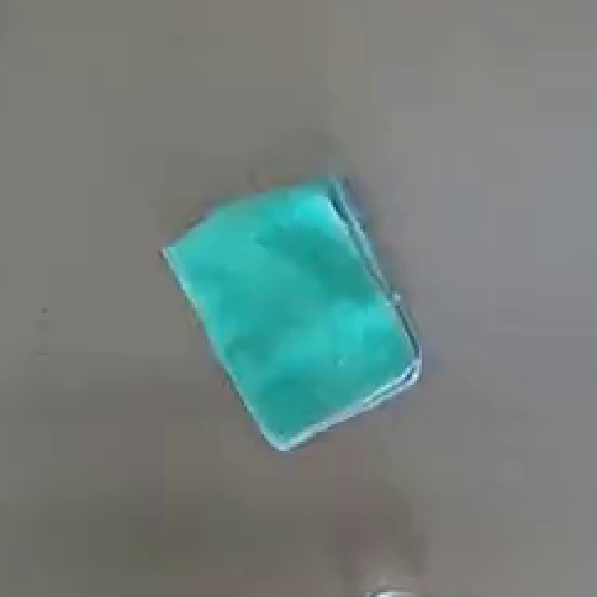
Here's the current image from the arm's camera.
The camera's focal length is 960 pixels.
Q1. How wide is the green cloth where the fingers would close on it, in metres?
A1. 0.114m.

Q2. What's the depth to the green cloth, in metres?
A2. 0.588m.

